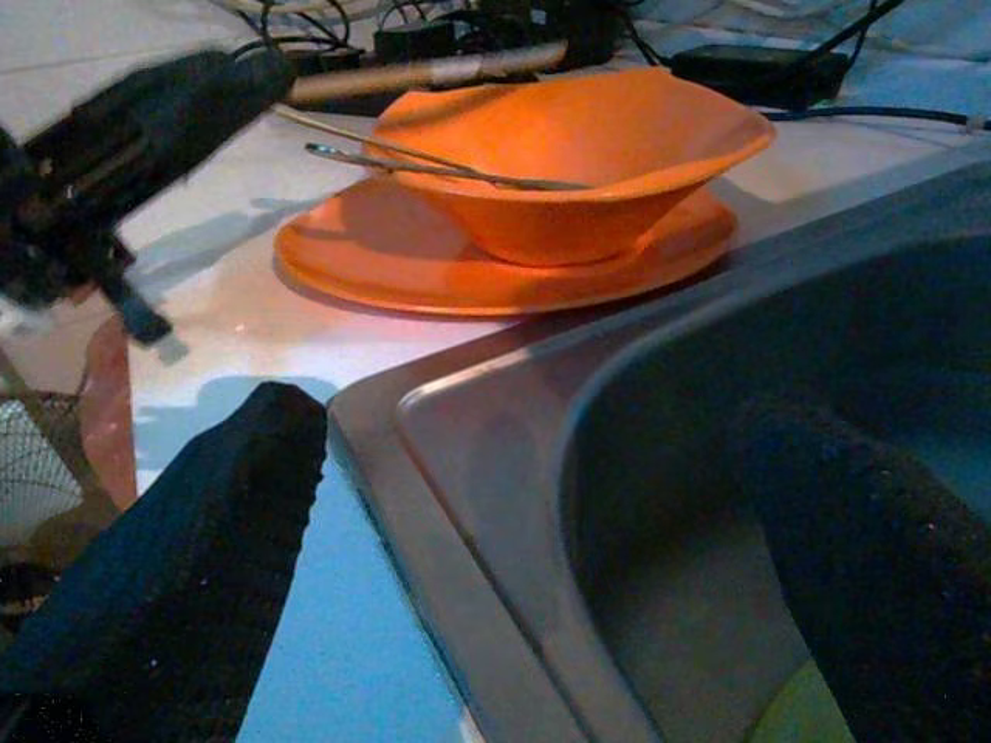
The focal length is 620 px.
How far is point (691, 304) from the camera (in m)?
0.28
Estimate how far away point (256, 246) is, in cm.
36.5
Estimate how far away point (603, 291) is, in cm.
26.4
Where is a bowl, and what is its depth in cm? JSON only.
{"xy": [613, 132], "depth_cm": 35.1}
